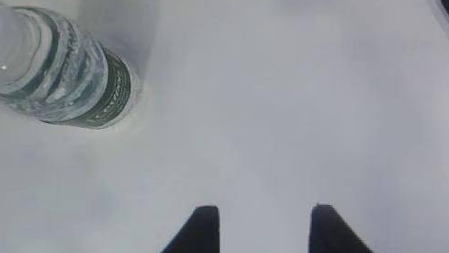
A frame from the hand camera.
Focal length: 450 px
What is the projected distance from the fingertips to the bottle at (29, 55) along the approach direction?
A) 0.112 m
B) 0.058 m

A

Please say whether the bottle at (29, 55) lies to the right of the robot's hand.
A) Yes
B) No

B

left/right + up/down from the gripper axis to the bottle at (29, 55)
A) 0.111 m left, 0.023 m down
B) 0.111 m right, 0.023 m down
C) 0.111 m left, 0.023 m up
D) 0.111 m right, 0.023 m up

C

